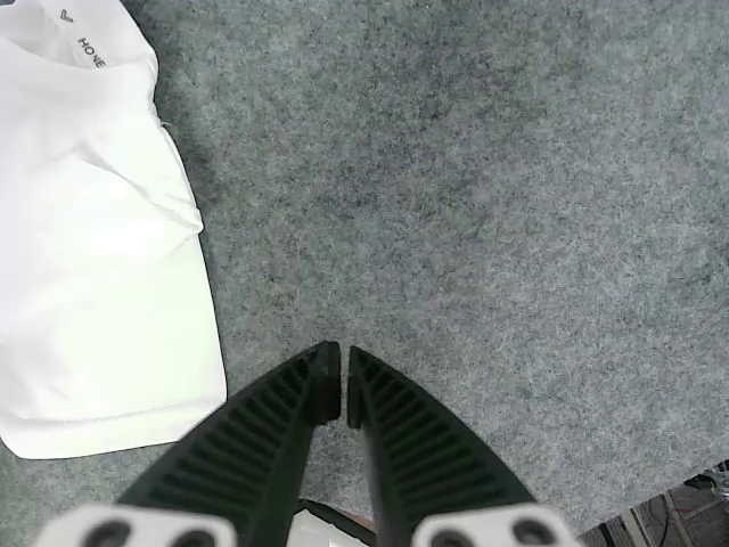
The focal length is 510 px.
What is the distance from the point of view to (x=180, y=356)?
0.844 ft

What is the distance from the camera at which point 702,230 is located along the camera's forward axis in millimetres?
267

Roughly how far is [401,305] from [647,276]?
12.9cm

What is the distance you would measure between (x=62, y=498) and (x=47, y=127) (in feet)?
0.605

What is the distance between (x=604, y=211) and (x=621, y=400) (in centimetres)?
10.1

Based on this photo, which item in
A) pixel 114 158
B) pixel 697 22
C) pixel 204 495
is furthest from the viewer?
pixel 697 22

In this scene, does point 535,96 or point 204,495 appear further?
point 535,96

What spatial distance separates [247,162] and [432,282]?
0.109 meters

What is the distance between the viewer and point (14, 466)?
10.24 inches

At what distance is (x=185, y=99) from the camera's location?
9.62 inches

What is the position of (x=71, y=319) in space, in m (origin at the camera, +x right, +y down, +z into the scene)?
(-0.149, 0.022, 0.253)

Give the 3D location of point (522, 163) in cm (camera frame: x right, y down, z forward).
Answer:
(7.3, -5.5, 25.8)

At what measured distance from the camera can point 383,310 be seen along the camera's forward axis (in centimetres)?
26.2

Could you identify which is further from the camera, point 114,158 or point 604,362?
point 604,362

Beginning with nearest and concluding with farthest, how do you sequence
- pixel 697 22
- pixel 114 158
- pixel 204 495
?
1. pixel 204 495
2. pixel 114 158
3. pixel 697 22

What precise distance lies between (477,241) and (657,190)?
96mm

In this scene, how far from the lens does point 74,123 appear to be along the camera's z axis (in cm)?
22.6

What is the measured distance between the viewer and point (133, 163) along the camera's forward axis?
0.227 meters

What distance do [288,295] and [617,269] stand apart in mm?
170

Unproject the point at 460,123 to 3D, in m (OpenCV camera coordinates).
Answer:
(0.042, -0.074, 0.254)

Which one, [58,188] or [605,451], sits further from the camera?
[605,451]

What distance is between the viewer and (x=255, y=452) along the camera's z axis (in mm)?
93

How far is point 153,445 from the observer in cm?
26.3
